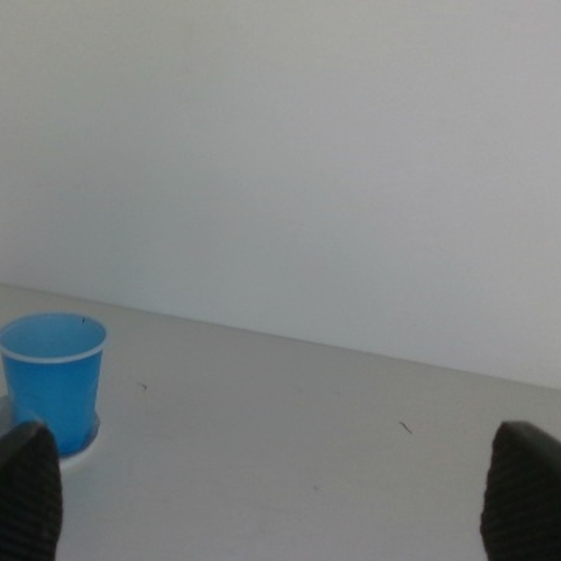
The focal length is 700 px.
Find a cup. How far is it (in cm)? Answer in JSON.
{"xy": [49, 343], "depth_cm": 46.2}
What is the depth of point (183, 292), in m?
0.677
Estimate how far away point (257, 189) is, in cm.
62.2
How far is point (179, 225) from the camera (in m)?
0.652
